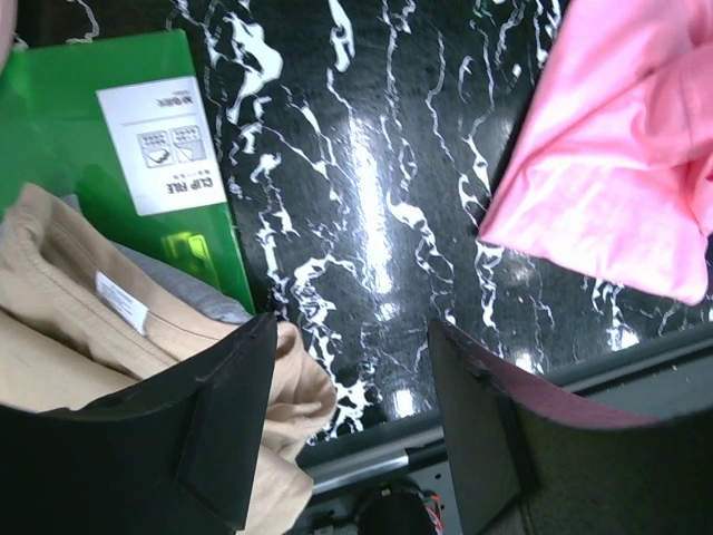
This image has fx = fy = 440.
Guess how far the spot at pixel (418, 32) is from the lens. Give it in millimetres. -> about 272 millimetres
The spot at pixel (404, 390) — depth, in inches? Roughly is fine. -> about 14 inches
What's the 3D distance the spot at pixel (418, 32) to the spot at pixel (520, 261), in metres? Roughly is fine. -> about 0.19 metres
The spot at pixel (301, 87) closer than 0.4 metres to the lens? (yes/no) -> yes
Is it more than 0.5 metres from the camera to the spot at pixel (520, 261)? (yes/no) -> no
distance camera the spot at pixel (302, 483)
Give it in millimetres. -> about 261 millimetres
